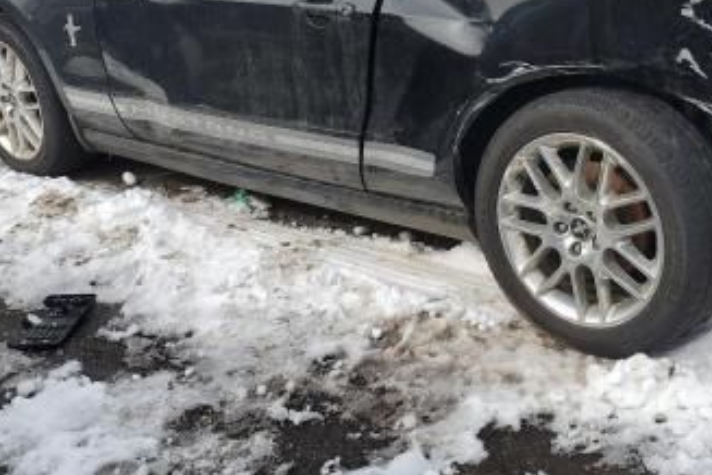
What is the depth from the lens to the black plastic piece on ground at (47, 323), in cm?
360.4
